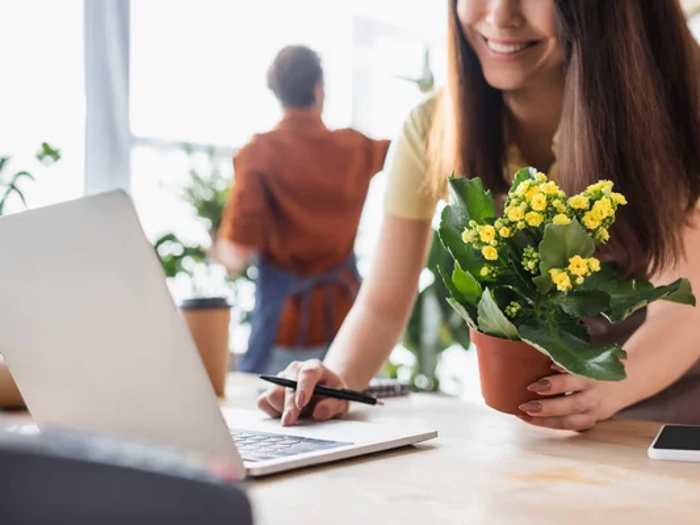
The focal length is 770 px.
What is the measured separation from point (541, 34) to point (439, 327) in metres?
2.18

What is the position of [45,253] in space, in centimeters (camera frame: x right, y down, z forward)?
(-23, -1, 58)

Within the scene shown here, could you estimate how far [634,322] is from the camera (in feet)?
3.79

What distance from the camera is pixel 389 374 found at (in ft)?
11.1

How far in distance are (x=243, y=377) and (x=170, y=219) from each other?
1816 mm

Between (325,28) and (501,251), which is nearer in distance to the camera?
(501,251)

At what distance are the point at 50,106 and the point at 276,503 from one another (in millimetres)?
2491

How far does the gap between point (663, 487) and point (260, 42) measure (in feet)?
11.1

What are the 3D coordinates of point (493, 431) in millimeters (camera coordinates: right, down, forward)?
(163, 193, 880)

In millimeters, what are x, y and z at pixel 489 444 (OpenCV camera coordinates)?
(144, 188, 797)

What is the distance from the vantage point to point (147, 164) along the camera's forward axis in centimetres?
325

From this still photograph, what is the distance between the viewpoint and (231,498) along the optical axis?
22 cm

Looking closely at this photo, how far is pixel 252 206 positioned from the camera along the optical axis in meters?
2.43

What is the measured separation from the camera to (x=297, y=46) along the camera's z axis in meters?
2.53

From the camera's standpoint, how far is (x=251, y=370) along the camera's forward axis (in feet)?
8.07

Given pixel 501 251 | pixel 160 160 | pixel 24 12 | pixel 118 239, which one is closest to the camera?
pixel 118 239

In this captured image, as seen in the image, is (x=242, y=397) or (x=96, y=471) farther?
(x=242, y=397)

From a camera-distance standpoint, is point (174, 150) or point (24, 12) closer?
point (24, 12)

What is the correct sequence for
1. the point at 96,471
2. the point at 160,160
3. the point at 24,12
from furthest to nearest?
1. the point at 160,160
2. the point at 24,12
3. the point at 96,471

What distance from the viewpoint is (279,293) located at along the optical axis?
248cm

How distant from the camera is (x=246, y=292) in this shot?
3.33m

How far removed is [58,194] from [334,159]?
100cm

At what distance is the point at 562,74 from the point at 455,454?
695 mm
